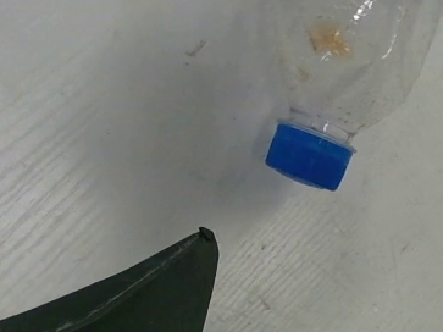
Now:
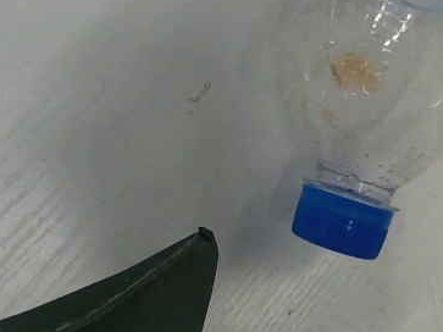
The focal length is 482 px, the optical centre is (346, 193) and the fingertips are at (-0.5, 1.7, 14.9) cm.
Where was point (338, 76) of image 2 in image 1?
[313, 41]
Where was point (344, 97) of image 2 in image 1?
[317, 58]
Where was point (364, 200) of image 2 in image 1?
[327, 138]
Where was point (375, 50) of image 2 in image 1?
[343, 20]
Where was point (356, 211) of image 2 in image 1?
[320, 147]
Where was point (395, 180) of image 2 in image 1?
[356, 126]
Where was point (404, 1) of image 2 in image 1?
out of view
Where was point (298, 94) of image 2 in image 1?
[278, 55]
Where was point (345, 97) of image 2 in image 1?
[318, 58]
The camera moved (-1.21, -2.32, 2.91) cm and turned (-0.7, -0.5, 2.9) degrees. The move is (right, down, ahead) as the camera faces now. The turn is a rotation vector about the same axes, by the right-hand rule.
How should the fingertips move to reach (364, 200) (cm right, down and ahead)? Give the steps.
Match in image 1: (327, 138)
Lens distortion: small
Without the rotation = (327, 138) rotated by (0.7, 0.5, -2.9) degrees = (328, 133)
Disparity in y = 133 - 200 = -67 px
Pixels from centre = 133 - 193 = -60 px
Depth = (focal length * move down - pixels from centre * move ahead) / disparity = (482 * (-2.32) - (-60) * 2.91) / (-67) = (-1118.24 - (-174.6)) / (-67) = -943.64 / (-67) = 14.1 cm
Right of the camera = (x - centre x) * depth / focal length = (364 - 346) * 14.1 / 482 = 0.5 cm
Down from the camera = (y - centre y) * depth / focal length = (200 - 193) * 14.1 / 482 = 0.2 cm
Offset = (right, down, depth) - fingertips = (0.5, 0.2, 14.1) - (-0.5, 1.7, 14.9) = (1.0, -1.5, -0.8) cm
Between the fingers? maybe
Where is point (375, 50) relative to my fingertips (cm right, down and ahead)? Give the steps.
Match in image 1: (343, 20)
Lens distortion: small
Without the rotation = (343, 20) rotated by (0.7, 0.5, -2.9) degrees = (338, 14)
Disparity in x = 338 - 375 = -37 px
Pixels from centre = 338 - 346 = -8 px
Depth = (focal length * move right - pixels from centre * move ahead) / disparity = (482 * (-1.21) - (-8) * 2.91) / (-37) = (-583.22 - (-23.28)) / (-37) = -559.94 / (-37) = 15.1 cm
Right of the camera = (x - centre x) * depth / focal length = (375 - 346) * 15.1 / 482 = 0.9 cm
Down from the camera = (y - centre y) * depth / focal length = (50 - 193) * 15.1 / 482 = -4.5 cm
Offset = (right, down, depth) - fingertips = (0.9, -4.5, 15.1) - (-0.5, 1.7, 14.9) = (1.4, -6.2, 0.2) cm
Between the fingers? no
